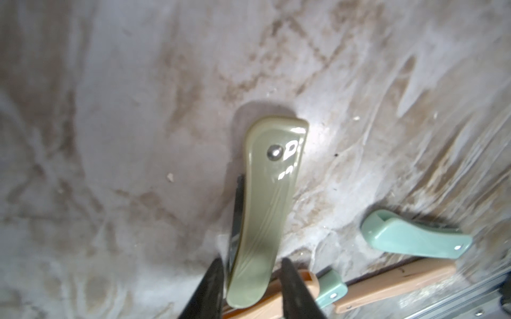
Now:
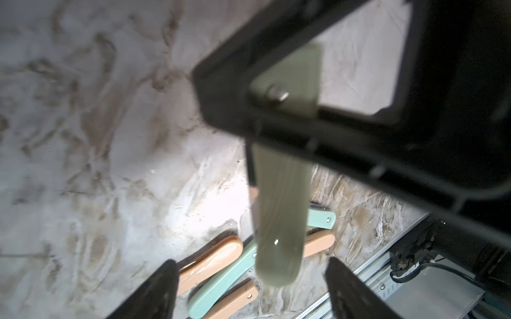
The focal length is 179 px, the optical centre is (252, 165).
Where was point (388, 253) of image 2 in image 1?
[505, 276]
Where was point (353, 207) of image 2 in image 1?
[495, 223]
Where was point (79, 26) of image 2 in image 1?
out of view
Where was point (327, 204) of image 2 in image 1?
[458, 220]
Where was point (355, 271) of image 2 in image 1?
[450, 297]
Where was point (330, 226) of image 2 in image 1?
[456, 255]
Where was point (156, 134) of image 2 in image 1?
[172, 98]
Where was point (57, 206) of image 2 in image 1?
[6, 240]
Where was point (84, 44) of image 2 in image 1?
out of view
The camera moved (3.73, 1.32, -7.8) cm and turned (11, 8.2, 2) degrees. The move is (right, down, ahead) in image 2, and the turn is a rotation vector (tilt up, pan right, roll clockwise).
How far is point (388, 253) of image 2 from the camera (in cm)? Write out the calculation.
Same point in image 1: (505, 276)
Lens distortion: small, but non-square pixels can throw off triangulation
Estimated depth ≈ 29.4 cm
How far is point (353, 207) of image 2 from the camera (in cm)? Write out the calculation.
Same point in image 1: (495, 223)
Lens distortion: small
Without the rotation = (495, 223) rotated by (-11, -8.2, -2) degrees = (449, 243)
Parallax in x = 449 − 353 = 96 px
Pixels from centre = 449 − 252 = 197 px
Depth = (focal length × move right − pixels from centre × move ahead) / parallax = (179 × 3.73 − 197 × (-7.8)) / 96 = (667.67 − (-1536.6)) / 96 = 2204.27 / 96 = 23.0 cm
